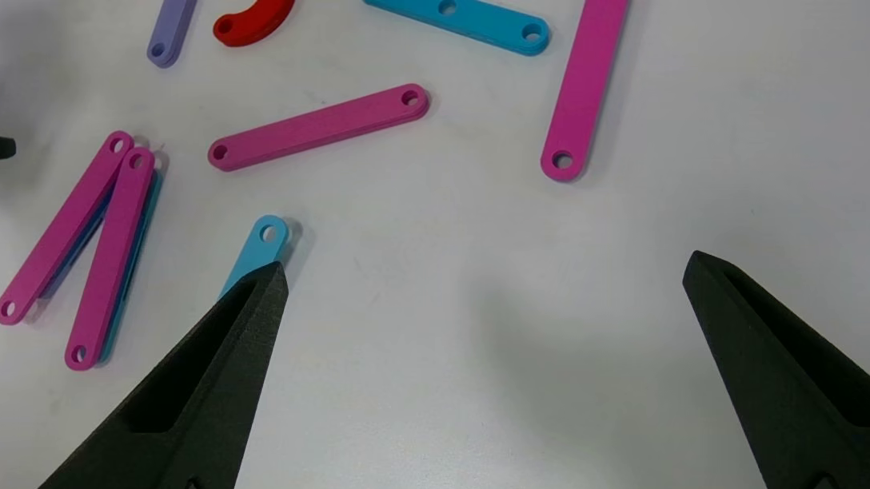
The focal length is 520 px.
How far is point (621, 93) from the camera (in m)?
0.253
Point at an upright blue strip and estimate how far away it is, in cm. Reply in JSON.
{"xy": [258, 248], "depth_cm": 26.5}
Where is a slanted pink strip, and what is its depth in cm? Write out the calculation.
Pixel: (320, 126)
Endpoints: (208, 159), (429, 96)
Size in the image = √((429 - 208)² + (159 - 96)²) = 230 px
True size ≈ 13.0 cm
Depth = focal length × true size / size in the image = 520 × 13.0 / 230 = 29.4 cm
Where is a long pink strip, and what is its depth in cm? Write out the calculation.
Pixel: (582, 89)
Endpoints: (562, 82), (604, 94)
Size in the image = √((604 - 562)² + (94 - 82)²) = 44 px
True size ≈ 2.1 cm
Depth = focal length × true size / size in the image = 520 × 2.1 / 44 = 24.8 cm
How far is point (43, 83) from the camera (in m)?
0.348
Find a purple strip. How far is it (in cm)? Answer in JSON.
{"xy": [169, 28], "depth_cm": 32.2}
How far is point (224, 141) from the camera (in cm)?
29.2
